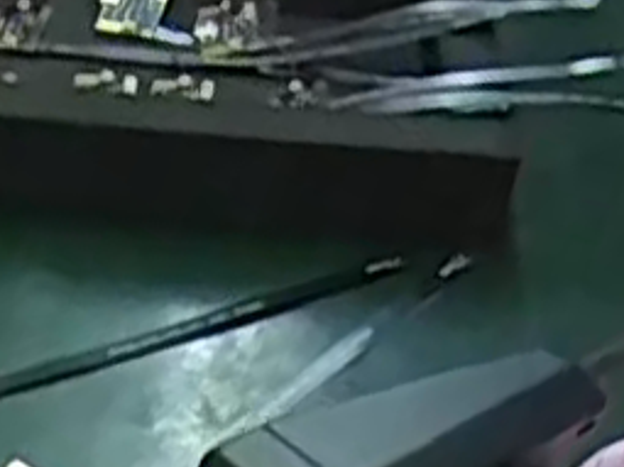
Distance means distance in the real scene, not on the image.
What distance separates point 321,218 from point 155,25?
0.107 meters

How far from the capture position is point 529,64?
48.9cm

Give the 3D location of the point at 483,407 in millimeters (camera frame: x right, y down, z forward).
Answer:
(29, 29, 253)

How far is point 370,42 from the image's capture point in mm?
519

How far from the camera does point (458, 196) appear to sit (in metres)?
0.448

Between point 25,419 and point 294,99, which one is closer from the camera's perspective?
point 25,419

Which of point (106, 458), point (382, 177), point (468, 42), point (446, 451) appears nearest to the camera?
point (446, 451)

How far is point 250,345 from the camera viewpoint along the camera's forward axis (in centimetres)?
40.9

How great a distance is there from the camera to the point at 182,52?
0.505 metres

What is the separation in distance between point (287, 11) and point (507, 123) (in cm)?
10.2

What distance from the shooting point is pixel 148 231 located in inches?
17.85

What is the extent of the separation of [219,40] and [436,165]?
10.6 centimetres

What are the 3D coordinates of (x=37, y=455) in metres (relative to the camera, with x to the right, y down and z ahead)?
(-0.066, 0.054, 0.361)

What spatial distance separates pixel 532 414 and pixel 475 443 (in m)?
0.013

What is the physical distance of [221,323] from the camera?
0.415 metres

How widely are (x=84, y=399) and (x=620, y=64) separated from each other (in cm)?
21.0

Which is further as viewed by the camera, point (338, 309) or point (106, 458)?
point (338, 309)

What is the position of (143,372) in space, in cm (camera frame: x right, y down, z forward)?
(-4.5, 3.7, 39.5)

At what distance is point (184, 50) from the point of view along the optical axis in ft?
1.660

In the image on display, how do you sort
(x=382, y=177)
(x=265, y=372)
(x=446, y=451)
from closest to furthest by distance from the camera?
(x=446, y=451) < (x=265, y=372) < (x=382, y=177)

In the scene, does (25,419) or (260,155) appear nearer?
(25,419)

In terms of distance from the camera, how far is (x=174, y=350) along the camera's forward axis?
40.4cm

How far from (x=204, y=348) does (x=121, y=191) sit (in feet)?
0.217
